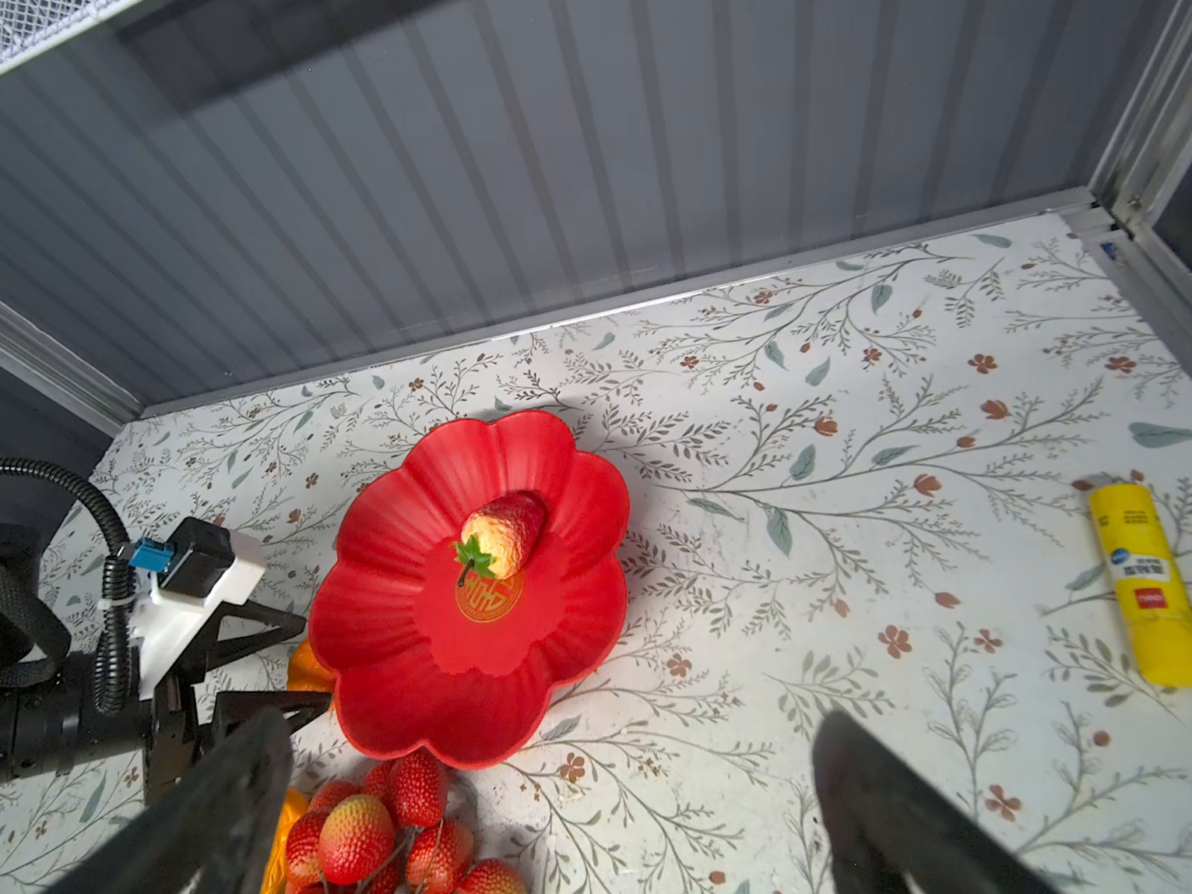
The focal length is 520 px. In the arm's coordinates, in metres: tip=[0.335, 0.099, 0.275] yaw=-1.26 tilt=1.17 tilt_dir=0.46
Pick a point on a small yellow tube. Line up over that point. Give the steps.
Small yellow tube: at (1169, 646)
Going straight down, the gripper lands at: (702, 844)
Offset right in the image ≈ 0.239 m
Offset up in the image ≈ 0.066 m
Image right, in the arm's axes = (cos(yaw), sin(yaw)) = (cos(-1.26), sin(-1.26)) = (0.306, -0.952)
Image up, in the arm's axes = (-sin(yaw), cos(yaw)) = (0.952, 0.306)
Move = offset right * image right + offset up * image up = 0.239 * (0.306, -0.952) + 0.066 * (0.952, 0.306) = (0.136, -0.207) m
Goal = tip + move = (0.335, 0.099) + (0.136, -0.207) = (0.471, -0.108) m
Distance to move = sqrt(0.136^2 + (-0.207)^2) = 0.248 m
Lined up to begin with (within 0.02 m)? 0.248 >= 0.02, so no
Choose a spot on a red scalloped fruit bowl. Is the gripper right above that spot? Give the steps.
Red scalloped fruit bowl: at (453, 663)
Going straight down, the gripper lands at: (702, 844)
Offset right in the image ≈ -0.163 m
Offset up in the image ≈ 0.107 m
Image right, in the arm's axes = (cos(yaw), sin(yaw)) = (cos(-1.26), sin(-1.26)) = (0.306, -0.952)
Image up, in the arm's axes = (-sin(yaw), cos(yaw)) = (0.952, 0.306)
Move = offset right * image right + offset up * image up = -0.163 * (0.306, -0.952) + 0.107 * (0.952, 0.306) = (0.052, 0.188) m
Goal = tip + move = (0.335, 0.099) + (0.052, 0.188) = (0.387, 0.287) m
Distance to move = sqrt(0.052^2 + 0.188^2) = 0.195 m
Lined up (within 0.02 m)? 0.195 >= 0.02, so no
